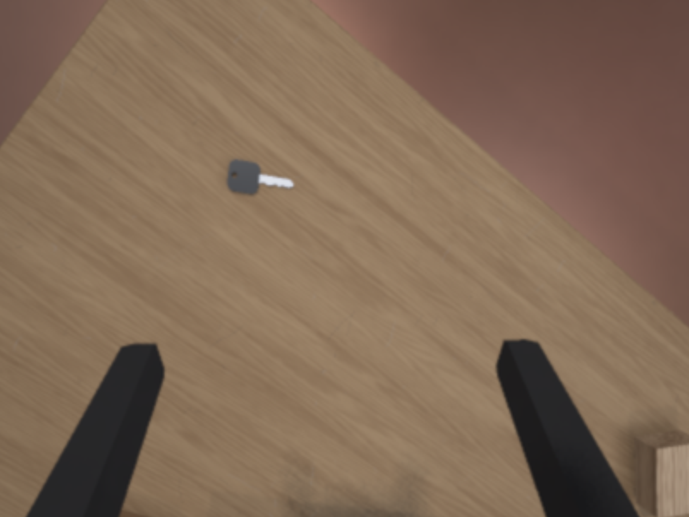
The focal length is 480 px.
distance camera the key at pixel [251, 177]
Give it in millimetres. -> approximately 355 millimeters
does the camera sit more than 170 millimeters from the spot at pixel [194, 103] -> yes
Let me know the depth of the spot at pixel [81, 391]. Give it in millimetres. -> approximately 348 millimeters
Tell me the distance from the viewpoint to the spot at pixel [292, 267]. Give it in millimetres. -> approximately 364 millimeters
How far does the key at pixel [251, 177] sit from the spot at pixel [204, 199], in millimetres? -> approximately 37 millimeters
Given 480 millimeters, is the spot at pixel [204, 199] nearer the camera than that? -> yes
